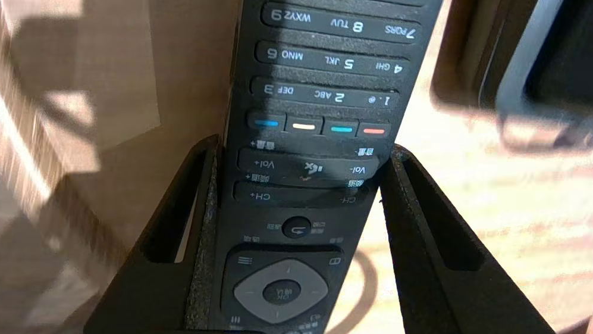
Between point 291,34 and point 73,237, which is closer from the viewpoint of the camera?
point 291,34

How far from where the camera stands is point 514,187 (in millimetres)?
206

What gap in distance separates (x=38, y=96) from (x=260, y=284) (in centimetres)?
11.0

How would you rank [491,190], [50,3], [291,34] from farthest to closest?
[491,190] > [50,3] > [291,34]

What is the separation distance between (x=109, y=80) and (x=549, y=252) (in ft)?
0.795

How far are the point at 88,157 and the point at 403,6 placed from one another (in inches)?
5.07

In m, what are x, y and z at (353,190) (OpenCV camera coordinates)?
(0.016, 0.007, 0.111)

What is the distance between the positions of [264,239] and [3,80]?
0.113 metres

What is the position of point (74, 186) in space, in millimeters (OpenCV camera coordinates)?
(-90, 8, 151)

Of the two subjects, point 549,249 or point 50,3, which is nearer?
point 50,3

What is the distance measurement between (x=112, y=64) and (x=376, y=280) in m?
0.164

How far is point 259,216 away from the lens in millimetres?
110

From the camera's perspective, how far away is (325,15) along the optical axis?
0.089 m

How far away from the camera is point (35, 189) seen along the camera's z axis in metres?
0.143

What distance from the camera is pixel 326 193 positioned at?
11.0cm

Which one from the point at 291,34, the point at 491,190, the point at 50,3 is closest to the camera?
the point at 291,34

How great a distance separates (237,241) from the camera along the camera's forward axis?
0.112m

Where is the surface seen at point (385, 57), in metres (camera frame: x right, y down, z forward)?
(0.022, -0.027, 0.096)

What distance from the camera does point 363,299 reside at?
209mm

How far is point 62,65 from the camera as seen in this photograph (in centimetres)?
14.1

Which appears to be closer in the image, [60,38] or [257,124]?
[257,124]

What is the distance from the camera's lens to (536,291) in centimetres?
22.8

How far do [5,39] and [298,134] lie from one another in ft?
0.385
